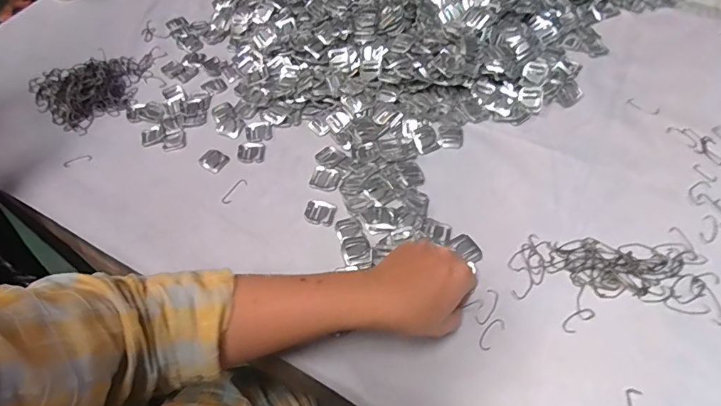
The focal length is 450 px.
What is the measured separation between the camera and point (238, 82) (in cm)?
65.9

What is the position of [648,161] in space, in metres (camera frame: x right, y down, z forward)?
(0.342, -0.049, 0.573)

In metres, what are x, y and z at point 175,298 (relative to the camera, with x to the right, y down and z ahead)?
(-0.140, 0.072, 0.323)

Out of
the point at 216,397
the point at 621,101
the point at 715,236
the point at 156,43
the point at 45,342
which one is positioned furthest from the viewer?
the point at 156,43

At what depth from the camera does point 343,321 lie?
0.358 metres

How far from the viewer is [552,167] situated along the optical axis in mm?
573

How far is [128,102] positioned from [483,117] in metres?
0.509

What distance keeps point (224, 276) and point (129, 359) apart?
3.70 inches

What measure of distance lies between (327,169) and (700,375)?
0.423 m

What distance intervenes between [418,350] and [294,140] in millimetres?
315

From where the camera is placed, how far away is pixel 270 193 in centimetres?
55.2

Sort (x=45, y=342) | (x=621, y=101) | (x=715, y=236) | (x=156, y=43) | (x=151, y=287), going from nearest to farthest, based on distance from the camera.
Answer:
(x=45, y=342) < (x=151, y=287) < (x=715, y=236) < (x=621, y=101) < (x=156, y=43)

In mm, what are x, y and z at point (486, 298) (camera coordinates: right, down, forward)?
(126, 98, 468)

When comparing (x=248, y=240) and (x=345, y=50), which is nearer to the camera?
(x=248, y=240)

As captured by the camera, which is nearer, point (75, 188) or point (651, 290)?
point (651, 290)

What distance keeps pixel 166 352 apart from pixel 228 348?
46mm

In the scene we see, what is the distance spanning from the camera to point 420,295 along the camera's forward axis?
37.0 cm

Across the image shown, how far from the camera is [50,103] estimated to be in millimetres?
635

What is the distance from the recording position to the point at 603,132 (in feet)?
1.964

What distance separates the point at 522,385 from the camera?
42.3 cm

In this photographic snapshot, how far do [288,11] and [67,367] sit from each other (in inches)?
24.52

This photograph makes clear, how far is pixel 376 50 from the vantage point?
626mm
